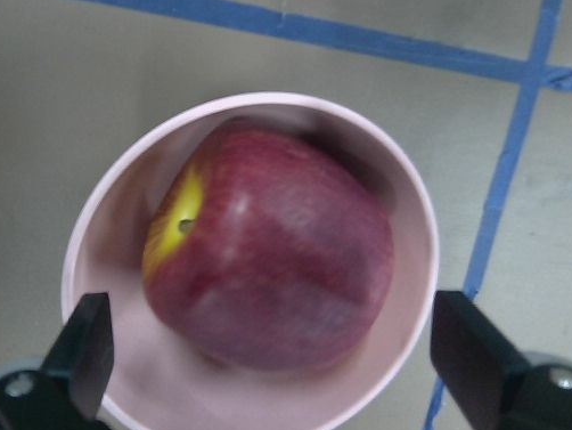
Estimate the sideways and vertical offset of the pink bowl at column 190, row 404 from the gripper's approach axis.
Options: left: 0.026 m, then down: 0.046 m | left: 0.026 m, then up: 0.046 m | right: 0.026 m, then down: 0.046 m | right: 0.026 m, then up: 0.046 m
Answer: left: 0.026 m, then down: 0.046 m
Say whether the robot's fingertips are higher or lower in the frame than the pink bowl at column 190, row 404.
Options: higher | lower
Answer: higher
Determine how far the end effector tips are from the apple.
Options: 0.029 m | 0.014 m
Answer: 0.014 m
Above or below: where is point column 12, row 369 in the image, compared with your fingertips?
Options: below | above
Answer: below
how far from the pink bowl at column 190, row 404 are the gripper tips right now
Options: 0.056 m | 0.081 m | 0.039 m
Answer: 0.056 m
